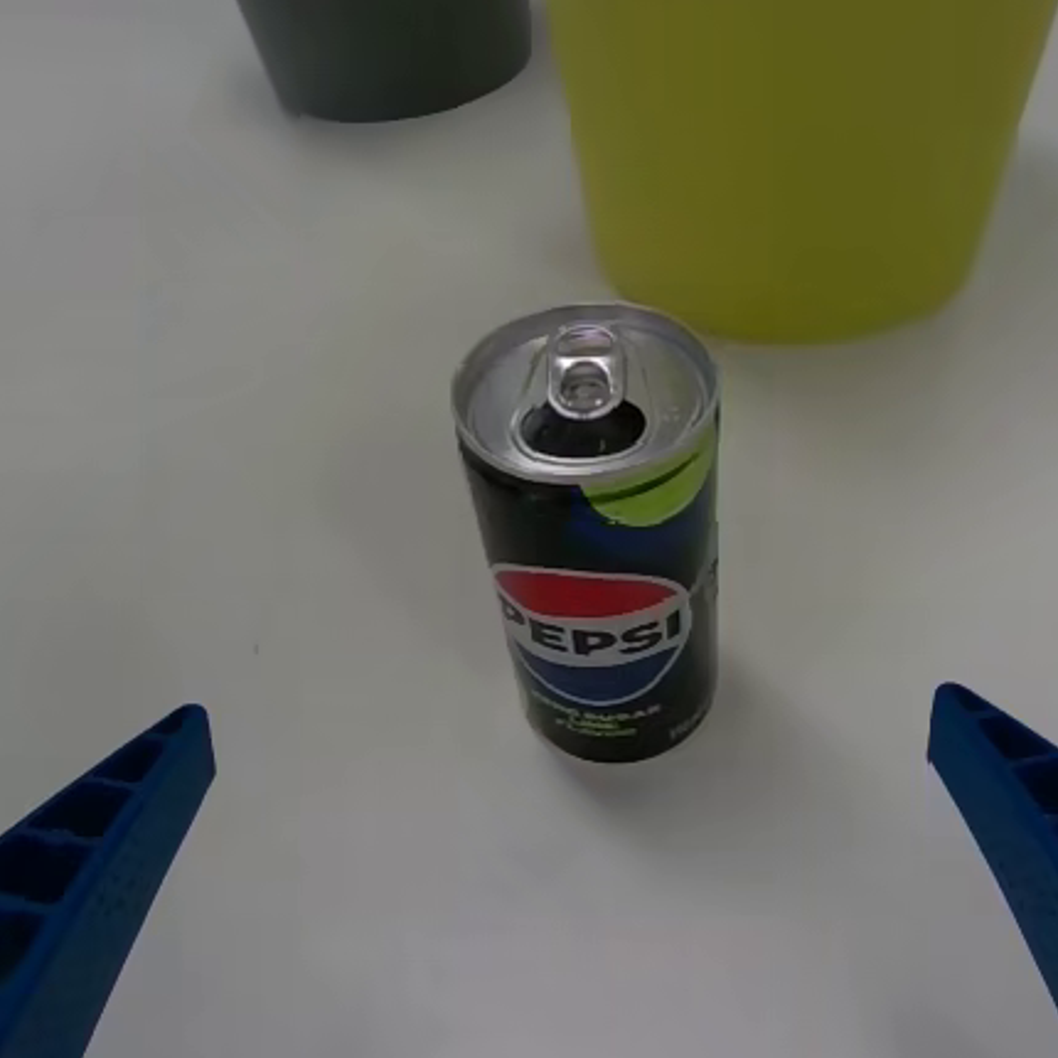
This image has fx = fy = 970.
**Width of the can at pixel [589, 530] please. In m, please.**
Best guess: 0.048 m.

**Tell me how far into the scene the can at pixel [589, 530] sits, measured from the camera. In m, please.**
The camera is 0.178 m from the can at pixel [589, 530].

